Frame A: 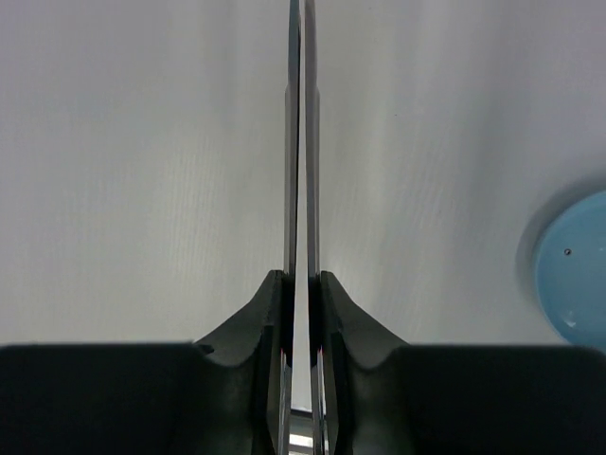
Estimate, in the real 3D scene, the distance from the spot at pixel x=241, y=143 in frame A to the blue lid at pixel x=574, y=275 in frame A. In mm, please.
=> 244 mm
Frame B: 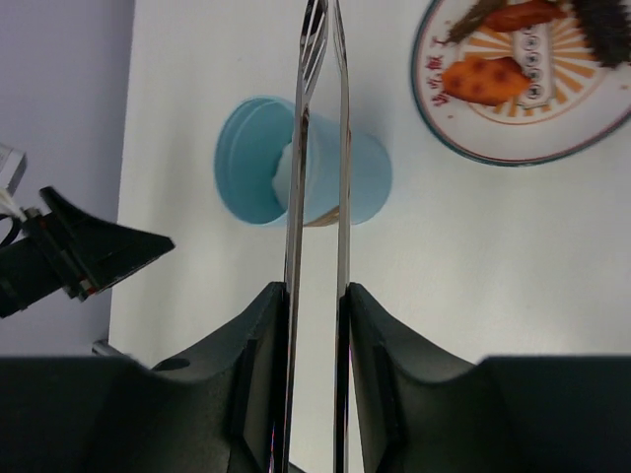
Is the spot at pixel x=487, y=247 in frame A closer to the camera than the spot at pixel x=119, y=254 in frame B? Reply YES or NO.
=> YES
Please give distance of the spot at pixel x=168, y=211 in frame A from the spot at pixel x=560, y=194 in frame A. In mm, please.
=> 269 mm
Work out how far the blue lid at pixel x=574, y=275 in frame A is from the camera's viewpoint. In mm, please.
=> 251 mm
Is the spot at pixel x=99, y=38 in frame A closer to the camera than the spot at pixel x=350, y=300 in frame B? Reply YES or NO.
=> NO
